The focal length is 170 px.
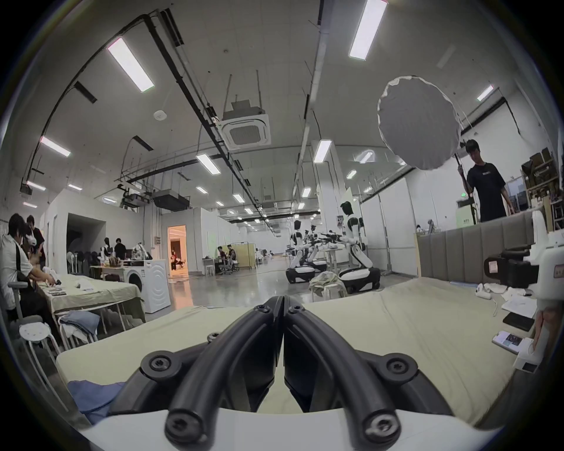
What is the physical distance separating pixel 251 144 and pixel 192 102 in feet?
5.47

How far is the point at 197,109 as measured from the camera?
2.54 meters

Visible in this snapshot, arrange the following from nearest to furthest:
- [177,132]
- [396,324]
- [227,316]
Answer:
[396,324] → [227,316] → [177,132]

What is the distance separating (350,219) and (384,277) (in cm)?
158.1

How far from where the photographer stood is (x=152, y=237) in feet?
20.08

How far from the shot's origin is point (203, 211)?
7.29 m

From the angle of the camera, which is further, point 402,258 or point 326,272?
point 402,258

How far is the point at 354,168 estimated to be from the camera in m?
8.28

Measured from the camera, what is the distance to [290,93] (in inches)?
156.85

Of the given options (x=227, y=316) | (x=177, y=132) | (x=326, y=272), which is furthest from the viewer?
(x=177, y=132)

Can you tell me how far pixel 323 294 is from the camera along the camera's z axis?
1.58 m

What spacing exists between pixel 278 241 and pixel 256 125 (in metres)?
6.26

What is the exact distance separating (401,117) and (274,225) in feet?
25.82

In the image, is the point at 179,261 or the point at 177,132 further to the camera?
the point at 179,261

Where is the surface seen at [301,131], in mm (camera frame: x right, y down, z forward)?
(758, -3696, 5816)

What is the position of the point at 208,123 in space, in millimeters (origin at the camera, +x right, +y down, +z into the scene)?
(-1623, -2246, 2972)

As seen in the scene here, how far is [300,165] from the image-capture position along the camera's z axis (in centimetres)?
690.0

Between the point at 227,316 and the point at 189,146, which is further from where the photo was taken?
the point at 189,146

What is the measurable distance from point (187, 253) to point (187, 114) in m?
5.74

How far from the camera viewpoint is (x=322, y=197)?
6.44 metres

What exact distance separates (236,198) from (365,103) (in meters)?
7.16

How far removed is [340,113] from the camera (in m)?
4.79

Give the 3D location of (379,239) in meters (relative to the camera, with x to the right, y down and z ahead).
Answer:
(2.300, 0.302, 3.502)
